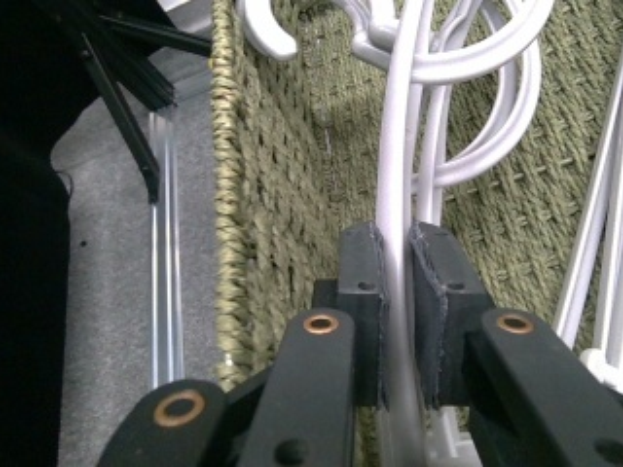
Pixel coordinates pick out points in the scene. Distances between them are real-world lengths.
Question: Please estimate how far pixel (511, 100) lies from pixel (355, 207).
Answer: About 0.098 metres.

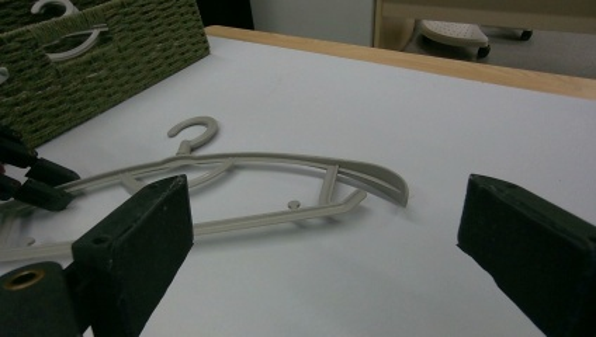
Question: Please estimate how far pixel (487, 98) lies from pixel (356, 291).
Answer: About 0.280 metres.

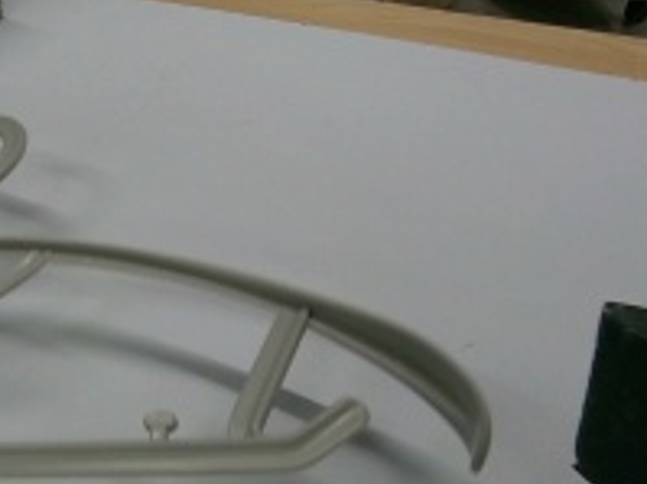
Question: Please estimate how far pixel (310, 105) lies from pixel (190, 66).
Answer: About 0.093 metres.

